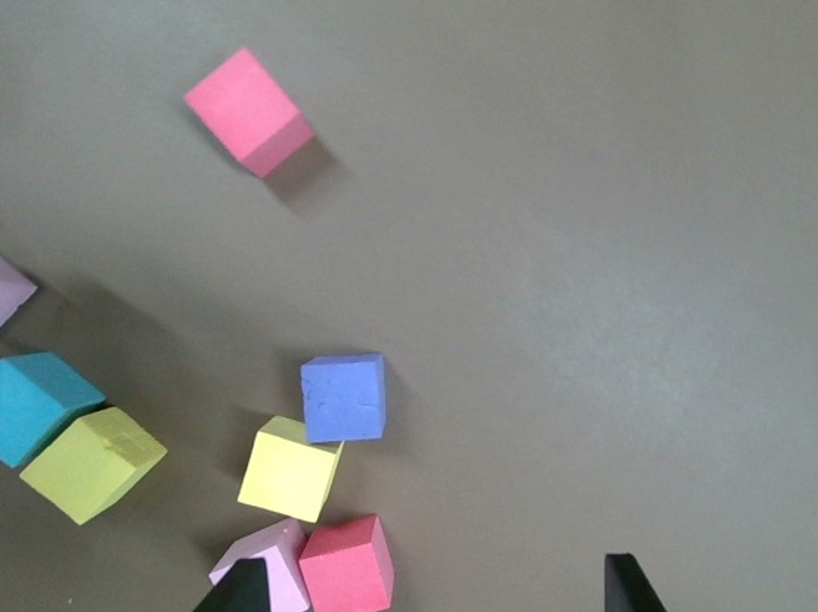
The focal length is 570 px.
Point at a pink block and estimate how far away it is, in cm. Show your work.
Location: (238, 101)
Opposite edges: (220, 140), (281, 88)
Span in the image = √((281 - 220)² + (140 - 88)²) = 80 px
True span ≈ 5.9 cm
Depth = focal length · true span / span in the image = 570 · 5.9 / 80 = 42.0 cm
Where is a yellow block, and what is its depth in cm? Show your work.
Location: (104, 454)
Opposite edges: (63, 432), (123, 493)
Span in the image = √((123 - 63)² + (493 - 432)²) = 86 px
True span ≈ 6.5 cm
Depth = focal length · true span / span in the image = 570 · 6.5 / 86 = 43.1 cm
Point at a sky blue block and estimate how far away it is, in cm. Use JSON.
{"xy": [45, 395], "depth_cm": 42.8}
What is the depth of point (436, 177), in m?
0.492
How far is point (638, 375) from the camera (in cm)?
52.2
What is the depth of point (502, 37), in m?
0.486
